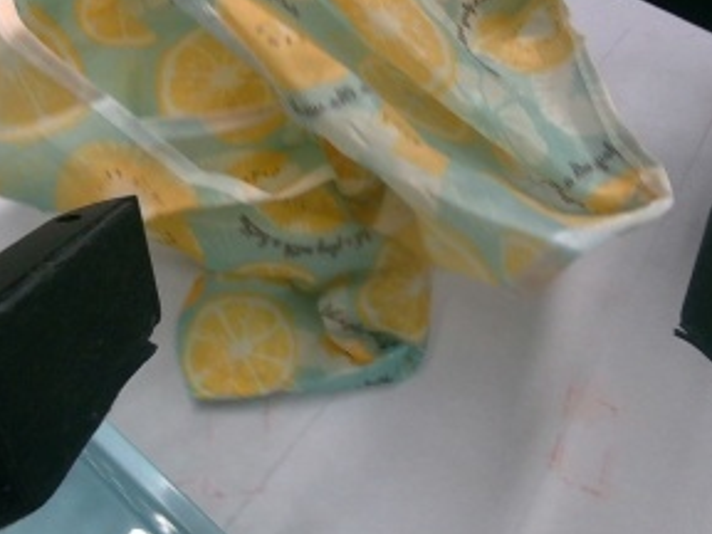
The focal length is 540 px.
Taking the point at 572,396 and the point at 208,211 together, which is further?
the point at 572,396

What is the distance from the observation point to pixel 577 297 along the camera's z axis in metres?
0.278

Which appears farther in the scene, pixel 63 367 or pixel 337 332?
pixel 337 332

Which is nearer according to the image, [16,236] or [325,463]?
[325,463]

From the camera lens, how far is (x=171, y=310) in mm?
243

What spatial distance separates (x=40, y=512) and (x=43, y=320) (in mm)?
170

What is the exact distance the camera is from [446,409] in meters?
0.235

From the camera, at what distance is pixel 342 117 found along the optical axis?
18.1 cm

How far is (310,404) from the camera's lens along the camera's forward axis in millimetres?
229

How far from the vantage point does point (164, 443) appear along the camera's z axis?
21.2 cm

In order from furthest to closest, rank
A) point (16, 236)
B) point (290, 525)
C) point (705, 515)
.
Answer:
point (16, 236) > point (705, 515) > point (290, 525)

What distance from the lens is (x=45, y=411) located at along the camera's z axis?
0.065 metres

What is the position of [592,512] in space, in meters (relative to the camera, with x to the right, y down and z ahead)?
(0.099, 0.103, 0.218)

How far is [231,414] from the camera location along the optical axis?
0.727ft

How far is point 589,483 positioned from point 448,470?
0.206 ft

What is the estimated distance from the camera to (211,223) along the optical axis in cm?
21.4

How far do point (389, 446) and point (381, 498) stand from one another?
0.021 metres

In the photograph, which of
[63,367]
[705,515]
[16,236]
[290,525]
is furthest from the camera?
[16,236]

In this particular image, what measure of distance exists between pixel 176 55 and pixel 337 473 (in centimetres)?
17.3

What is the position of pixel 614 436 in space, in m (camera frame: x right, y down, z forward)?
(0.117, 0.077, 0.237)

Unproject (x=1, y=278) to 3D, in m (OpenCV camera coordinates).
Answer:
(-0.041, 0.001, 0.064)

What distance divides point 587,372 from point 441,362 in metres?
0.073

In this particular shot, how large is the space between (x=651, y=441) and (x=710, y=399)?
0.150ft
